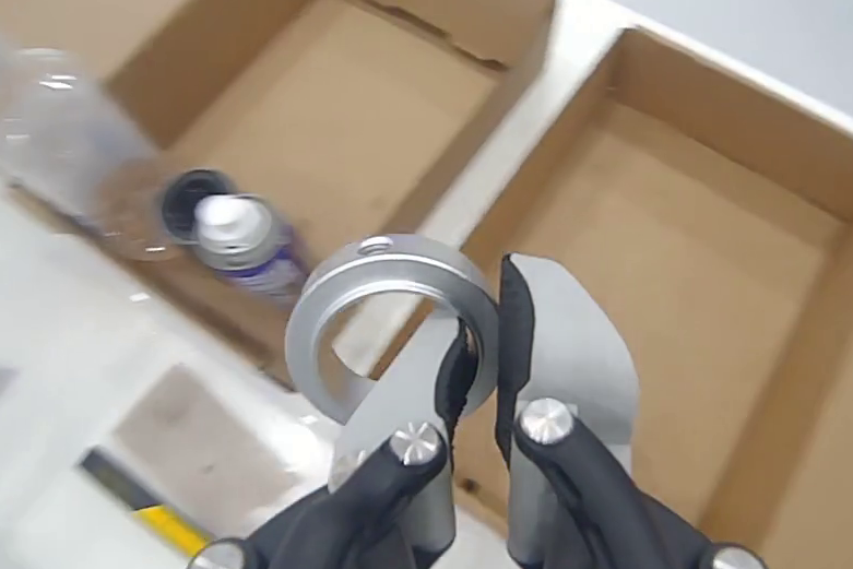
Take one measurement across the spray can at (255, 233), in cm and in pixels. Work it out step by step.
Real size ≈ 4.4 cm
Edge pixels: (231, 282), (270, 205)
Apparent size = √((270 - 231)² + (282 - 205)²) = 86 px
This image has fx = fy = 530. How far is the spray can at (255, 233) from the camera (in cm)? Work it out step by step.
Depth = focal length × real size / apparent size = 530 × 4.4 / 86 = 27.1 cm
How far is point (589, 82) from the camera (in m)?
0.35
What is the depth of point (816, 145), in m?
0.34
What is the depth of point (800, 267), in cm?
36.5
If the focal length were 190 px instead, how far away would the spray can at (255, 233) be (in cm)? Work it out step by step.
Depth = focal length × real size / apparent size = 190 × 4.4 / 86 = 9.7 cm
